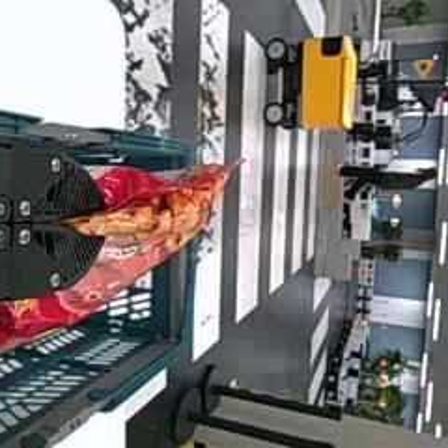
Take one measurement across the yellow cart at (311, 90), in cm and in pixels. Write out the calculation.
True span ≈ 69.6 cm
Opposite edges: (311, 40), (311, 127)
Span in the image = 127 − 40 = 87 px
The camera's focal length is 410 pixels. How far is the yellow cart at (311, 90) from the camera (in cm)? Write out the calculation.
Distance = focal length × true span ÷ span in the image = 410 × 69.6 ÷ 87 = 328.0 cm
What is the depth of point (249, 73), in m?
3.096
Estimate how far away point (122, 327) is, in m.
0.419
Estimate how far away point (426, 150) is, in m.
12.870
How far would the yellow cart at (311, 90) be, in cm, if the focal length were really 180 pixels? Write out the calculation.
Distance = focal length × true span ÷ span in the image = 180 × 69.6 ÷ 87 = 144.0 cm
